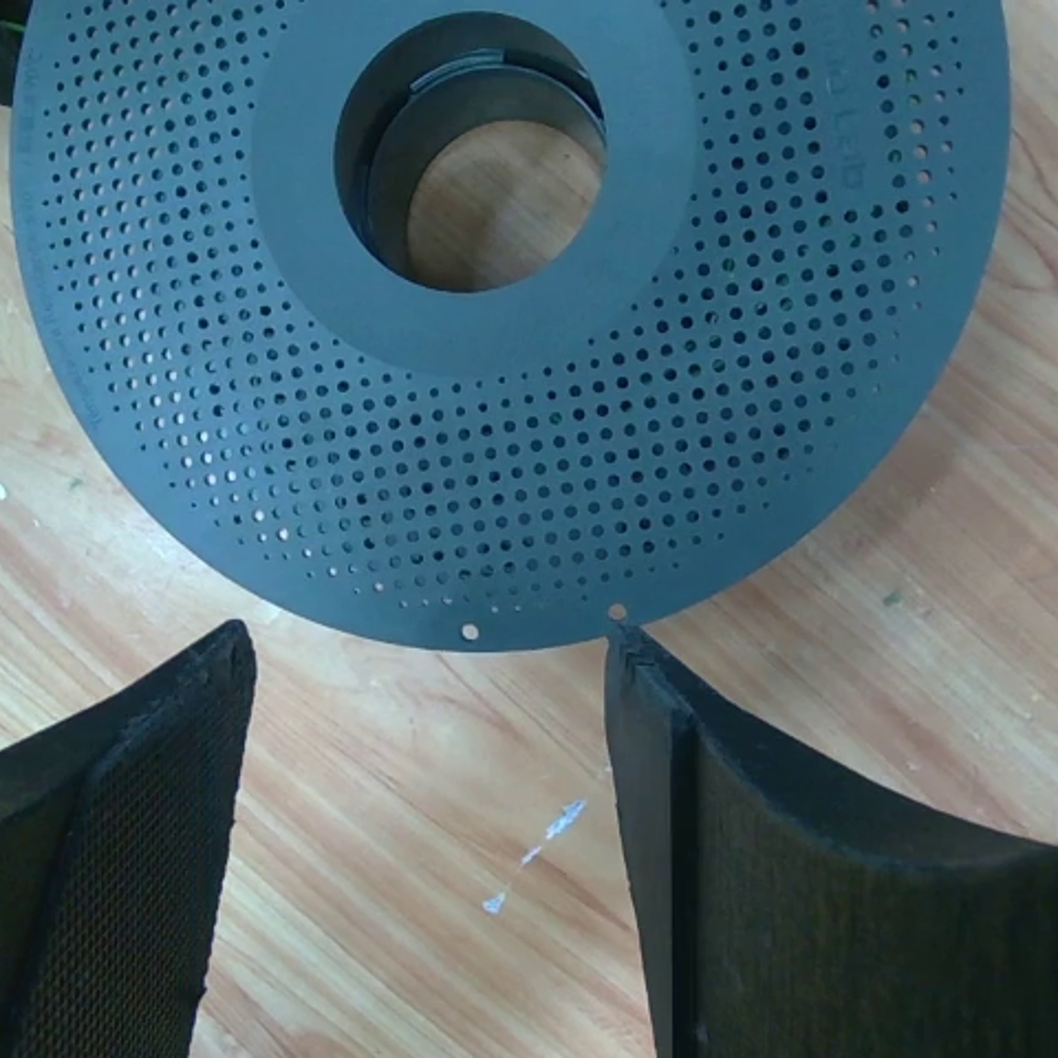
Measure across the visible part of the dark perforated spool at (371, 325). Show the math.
Actual size ≈ 18.5 cm
Edges: (38, 325), (962, 325)
Size in pixels = 962 − 38 = 924 px
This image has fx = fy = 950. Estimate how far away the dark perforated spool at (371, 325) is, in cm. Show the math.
Distance from the camera = focal length × actual size ÷ size in pixels = 950 × 18.5 ÷ 924 = 19.0 cm
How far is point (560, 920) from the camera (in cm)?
26.3
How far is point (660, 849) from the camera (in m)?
0.104
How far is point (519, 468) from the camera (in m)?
0.187
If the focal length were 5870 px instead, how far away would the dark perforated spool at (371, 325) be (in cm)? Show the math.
Distance from the camera = focal length × actual size ÷ size in pixels = 5870 × 18.5 ÷ 924 = 117.5 cm
